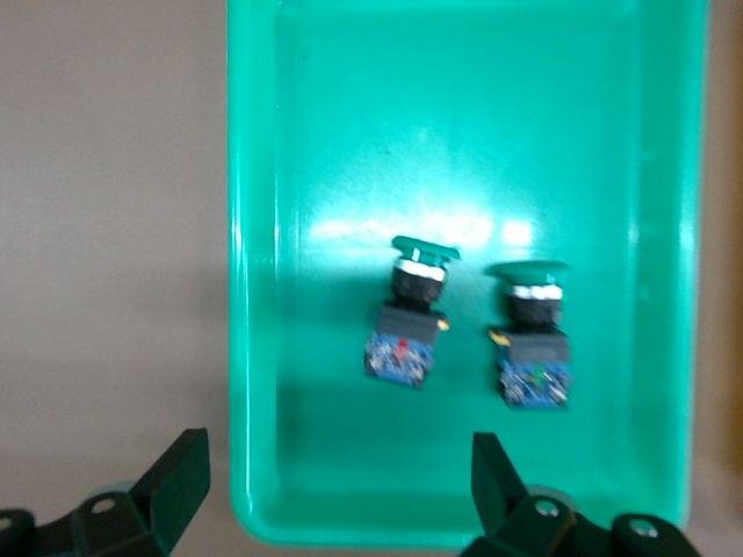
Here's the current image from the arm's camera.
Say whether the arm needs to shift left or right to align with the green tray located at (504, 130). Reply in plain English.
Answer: Looks like right.
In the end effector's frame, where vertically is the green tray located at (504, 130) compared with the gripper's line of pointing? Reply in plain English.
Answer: Approximately 135 millimetres up.
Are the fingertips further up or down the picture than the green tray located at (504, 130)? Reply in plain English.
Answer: In the picture, the fingertips appear further down.
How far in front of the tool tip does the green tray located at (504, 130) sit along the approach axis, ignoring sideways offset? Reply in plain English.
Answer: 114 millimetres ahead.
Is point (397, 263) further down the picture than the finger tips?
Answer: No.
